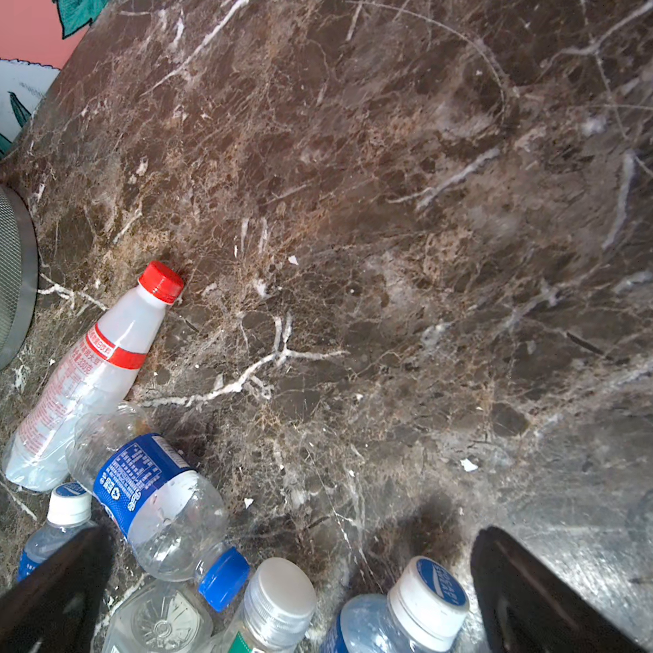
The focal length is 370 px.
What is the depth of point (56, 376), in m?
0.283
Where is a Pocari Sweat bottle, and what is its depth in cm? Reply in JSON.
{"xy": [410, 620], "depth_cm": 16.7}
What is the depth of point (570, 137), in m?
0.181
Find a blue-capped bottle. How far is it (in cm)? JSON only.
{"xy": [160, 499], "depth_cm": 23.5}
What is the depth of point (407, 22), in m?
0.220
